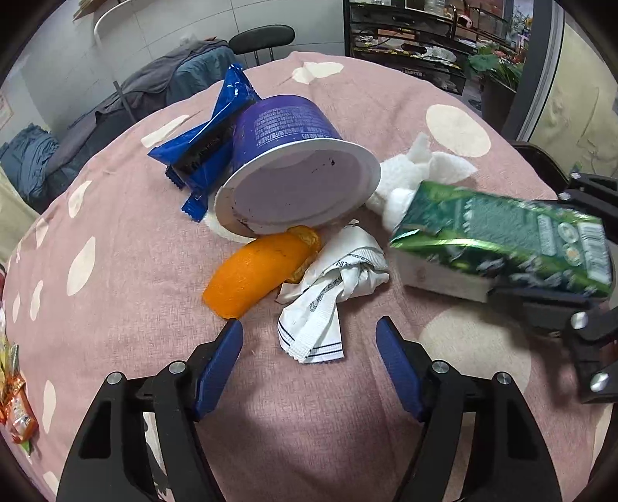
Query: I need the actual distance from the white wrapper at pixel column 328, row 294 to the pink counter at pixel column 116, row 309, not the on-screen one. I need it in centimetres. Answer in a sentence.
Result: The segment joining the white wrapper at pixel column 328, row 294 and the pink counter at pixel column 116, row 309 has a length of 15.0 centimetres.
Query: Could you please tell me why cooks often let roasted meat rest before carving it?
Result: Resting helps the meat hold on to its juices when it is cut.
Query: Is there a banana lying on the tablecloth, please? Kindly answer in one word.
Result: No
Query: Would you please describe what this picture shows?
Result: A gripper reaches over a pink spotted tablecloth holding an orange peel, a crumpled striped wrapper, a purple cup, a blue wrapper, a white tissue and a green carton.
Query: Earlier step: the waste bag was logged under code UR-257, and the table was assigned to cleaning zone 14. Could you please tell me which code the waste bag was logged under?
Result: The waste bag was logged under code UR-257.
Query: The spot at column 486, row 407 is it farther from camera than the pink counter at pixel column 116, row 309? (Y/N)
Result: N
Query: Tell me the distance between the camera and the white wrapper at pixel column 328, row 294. I need it in centimetres. Answer in a sentence.
Result: The white wrapper at pixel column 328, row 294 appears at a camera distance of 12.4 centimetres.
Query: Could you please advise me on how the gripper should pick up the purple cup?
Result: Grip it gently by its sides so that the thin cup isn't crushed.
Query: Not the pixel distance, the real one: how far is the spot at column 495, row 150 from the spot at column 223, row 293 in centimetres? Answer in a sentence.
Result: Taking depth into account, the spot at column 495, row 150 and the spot at column 223, row 293 are 23.7 centimetres apart.
